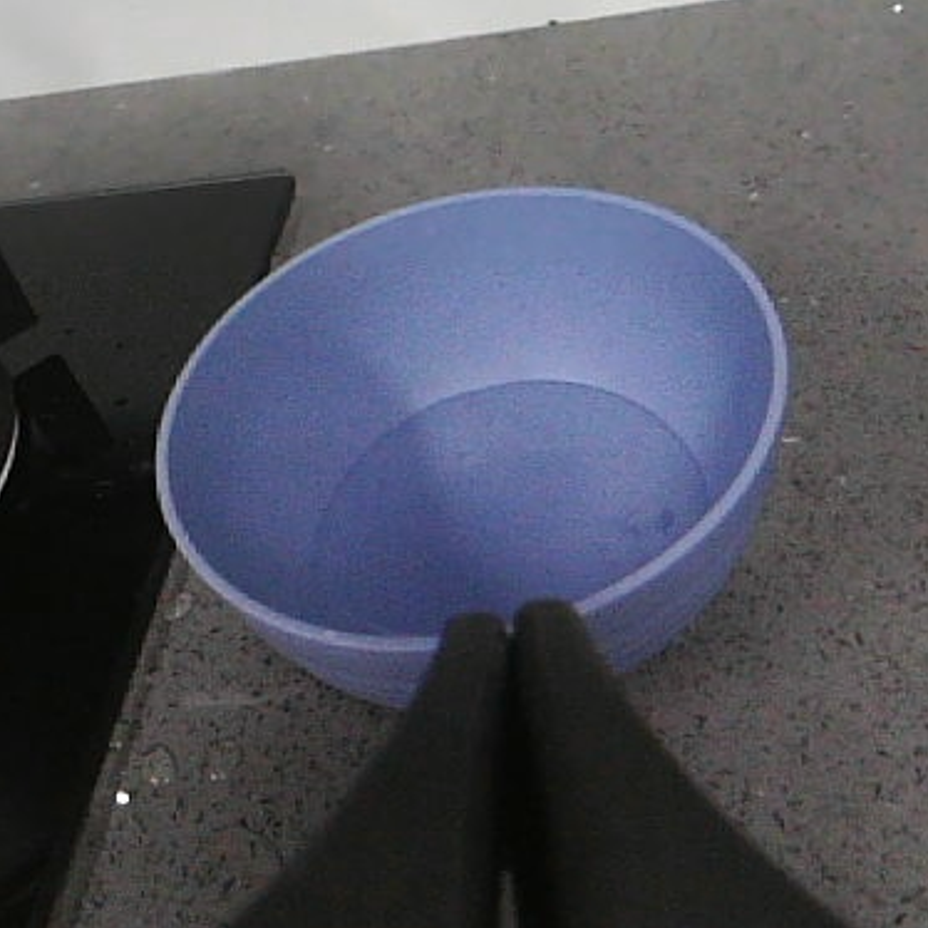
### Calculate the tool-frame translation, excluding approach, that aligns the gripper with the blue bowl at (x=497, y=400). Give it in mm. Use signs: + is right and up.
[-3, -61]

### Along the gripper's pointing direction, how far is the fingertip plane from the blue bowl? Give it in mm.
227

